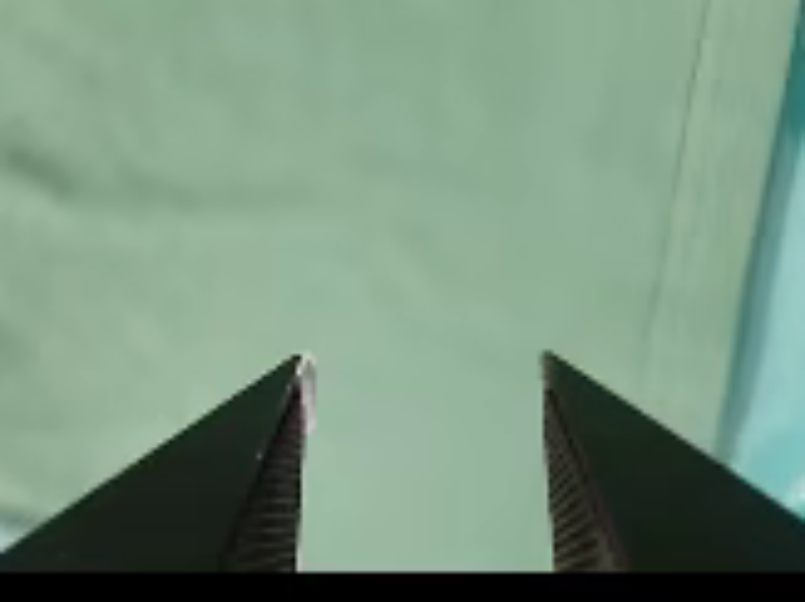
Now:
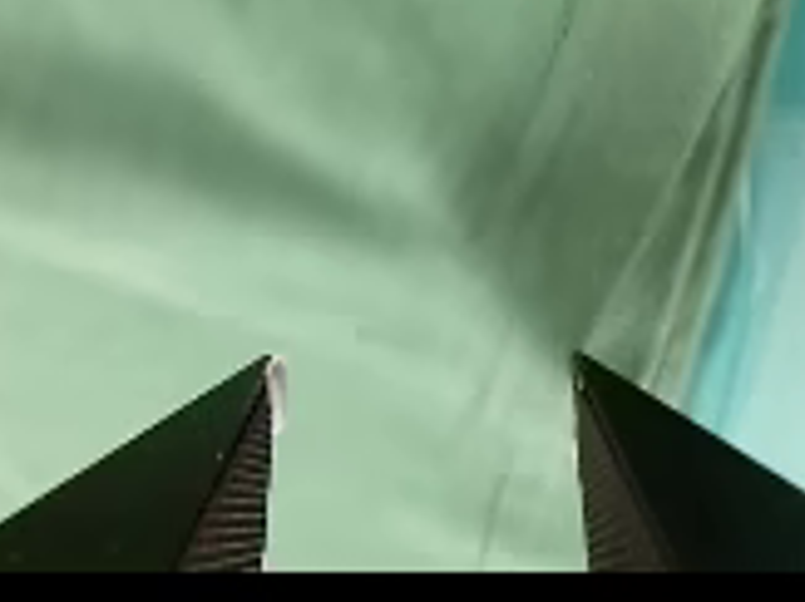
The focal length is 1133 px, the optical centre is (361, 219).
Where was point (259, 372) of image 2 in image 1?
on the gripper
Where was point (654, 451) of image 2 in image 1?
on the gripper
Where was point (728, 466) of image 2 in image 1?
on the gripper
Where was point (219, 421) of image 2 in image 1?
on the gripper
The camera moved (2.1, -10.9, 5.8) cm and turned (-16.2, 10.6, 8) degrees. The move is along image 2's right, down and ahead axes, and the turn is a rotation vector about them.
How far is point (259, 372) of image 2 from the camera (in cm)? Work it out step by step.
Same point in image 1: it moves with the camera, so can't triangulate
Estimated depth ≈ 15.9 cm
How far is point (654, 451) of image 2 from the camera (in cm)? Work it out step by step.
Same point in image 1: it moves with the camera, so can't triangulate
Estimated depth ≈ 13.8 cm
